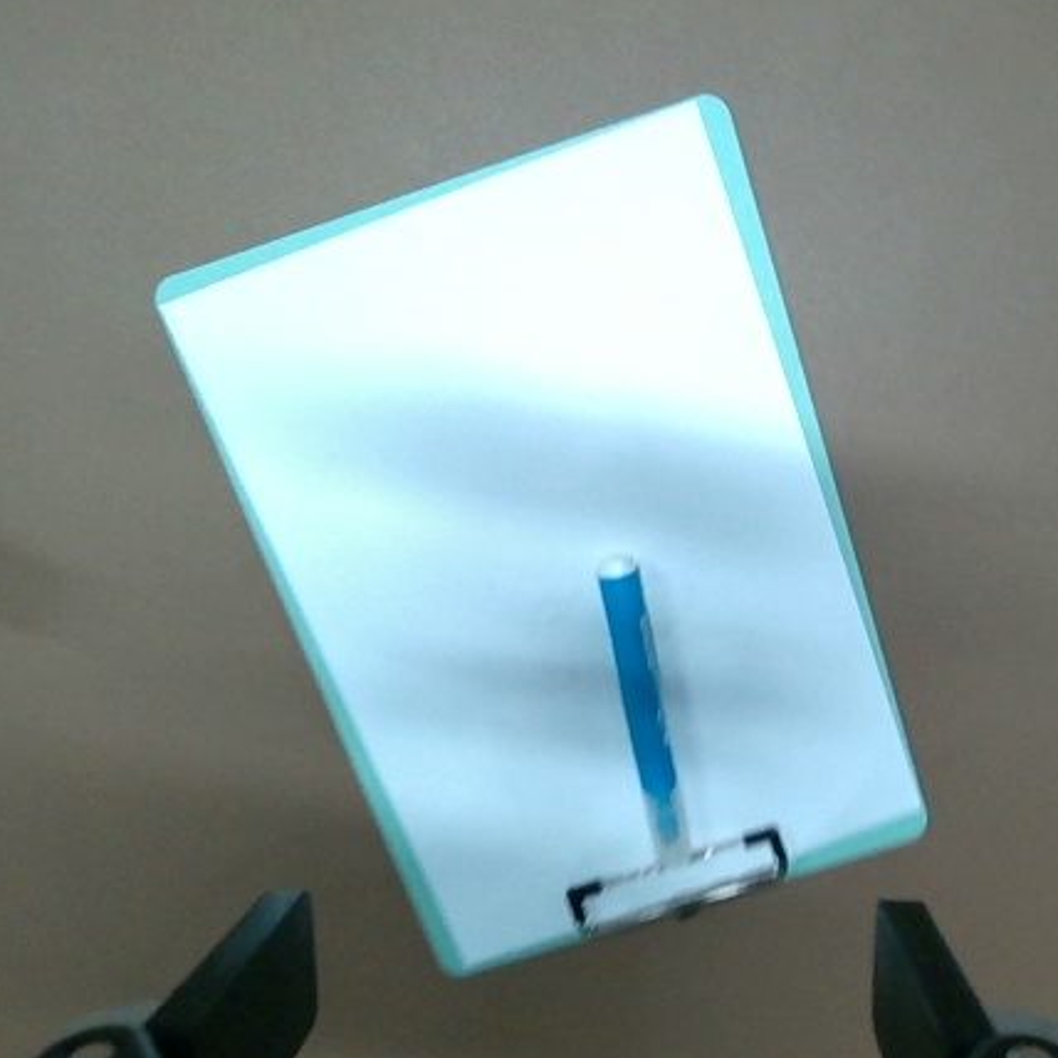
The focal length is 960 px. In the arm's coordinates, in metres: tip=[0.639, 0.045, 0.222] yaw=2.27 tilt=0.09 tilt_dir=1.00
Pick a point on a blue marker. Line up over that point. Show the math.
Blue marker: pixel (619, 572)
Where the gripper would land: (617, 618)
Offset right in the picture ≈ 0.001 m
Offset up in the picture ≈ 0.017 m
Picture right, in the arm's axes = (cos(yaw), sin(yaw)) = (cos(2.27), sin(2.27)) = (-0.644, 0.765)
Picture up, in the arm's axes = (-sin(yaw), cos(yaw)) = (-0.765, -0.644)
Move = offset right * picture right + offset up * picture up = 0.001 * (-0.644, 0.765) + 0.017 * (-0.765, -0.644) = (-0.014, -0.010) m
Target = tip + move = (0.639, 0.045) + (-0.014, -0.010) = (0.625, 0.035) m
Length of the move = sqrt((-0.014)^2 + (-0.010)^2) = 0.017 m
Lined up before moving (within 0.02 m)? 0.017 < 0.02, so yes
